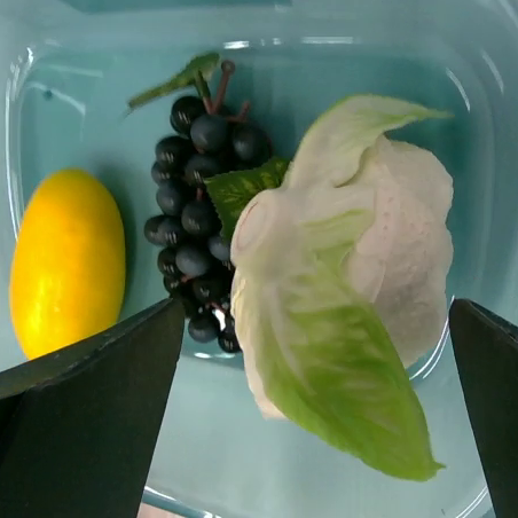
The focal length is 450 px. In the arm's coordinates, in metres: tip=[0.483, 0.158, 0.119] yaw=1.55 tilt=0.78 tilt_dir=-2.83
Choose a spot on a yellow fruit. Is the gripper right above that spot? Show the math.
Yellow fruit: pixel (68, 271)
Going straight down, the gripper lands at: (315, 307)
Gap right in the picture ≈ -0.154 m
Gap up in the picture ≈ -0.007 m, after correcting for the viewing angle (in raw pixels, the point is above the landing spot)
Picture right, in the arm's axes = (cos(yaw), sin(yaw)) = (cos(1.55), sin(1.55)) = (0.021, 1.000)
Picture up, in the arm's axes = (-sin(yaw), cos(yaw)) = (-1.000, 0.021)
Move = gap right × picture right + gap up × picture up = -0.154 × (0.021, 1.000) + (-0.007) × (-1.000, 0.021) = (0.004, -0.154) m
Target = tip + move = (0.483, 0.158) + (0.004, -0.154) = (0.487, 0.004) m
Distance to move = √(0.004² + (-0.154)²) = 0.154 m
Lined up (within 0.02 m)? 0.154 ≥ 0.02, so no
